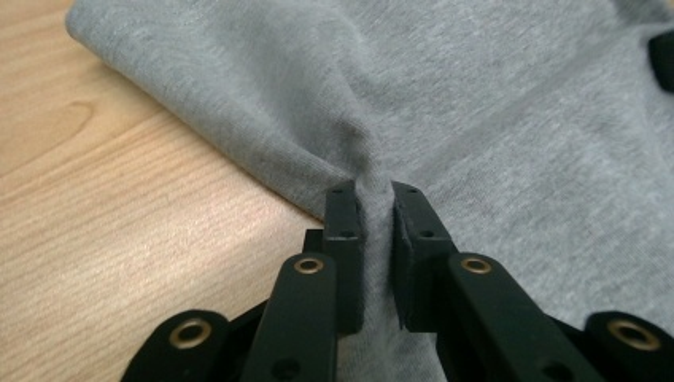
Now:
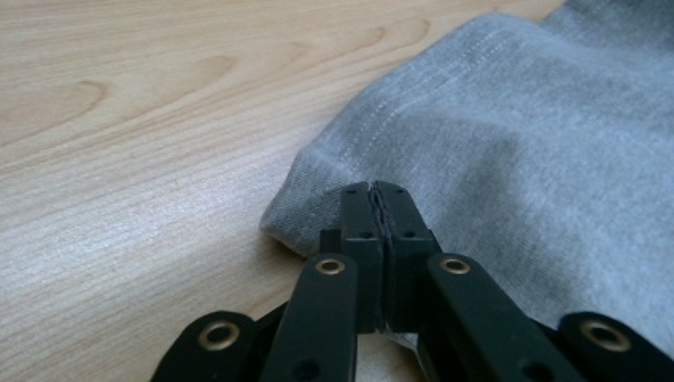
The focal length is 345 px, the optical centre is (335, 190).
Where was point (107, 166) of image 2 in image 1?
[97, 187]
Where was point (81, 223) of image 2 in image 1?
[73, 250]
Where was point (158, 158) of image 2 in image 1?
[147, 173]
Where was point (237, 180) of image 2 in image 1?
[232, 187]
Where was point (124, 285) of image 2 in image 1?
[117, 313]
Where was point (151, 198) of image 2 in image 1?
[142, 216]
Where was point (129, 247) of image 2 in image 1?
[121, 272]
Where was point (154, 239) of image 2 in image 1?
[146, 261]
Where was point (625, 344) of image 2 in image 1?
on the gripper
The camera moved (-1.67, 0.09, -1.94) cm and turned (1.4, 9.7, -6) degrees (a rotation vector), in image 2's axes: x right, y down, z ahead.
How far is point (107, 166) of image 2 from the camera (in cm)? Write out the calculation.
Match in image 1: (97, 187)
Lens distortion: small
Without the rotation = (97, 187) rotated by (-1.4, -9.7, 6) degrees = (0, 164)
Parallax in x = 0 - 107 = -107 px
Pixels from centre = 0 - 335 = -335 px
Depth = (focal length * move right - pixels from centre * move ahead) / parallax = (345 * (-1.67) - (-335) * (-1.94)) / (-107) = (-576.15 - 649.9) / (-107) = -1226.05 / (-107) = 11.5 cm
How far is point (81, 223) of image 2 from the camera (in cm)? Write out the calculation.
Match in image 1: (73, 250)
Lens distortion: small
Without the rotation = (73, 250) rotated by (-1.4, -9.7, 6) degrees = (-42, 234)
Parallax in x = -42 - 81 = -123 px
Pixels from centre = -42 - 335 = -377 px
Depth = (focal length * move right - pixels from centre * move ahead) / parallax = (345 * (-1.67) - (-377) * (-1.94)) / (-123) = (-576.15 - 731.38) / (-123) = -1307.53 / (-123) = 10.6 cm
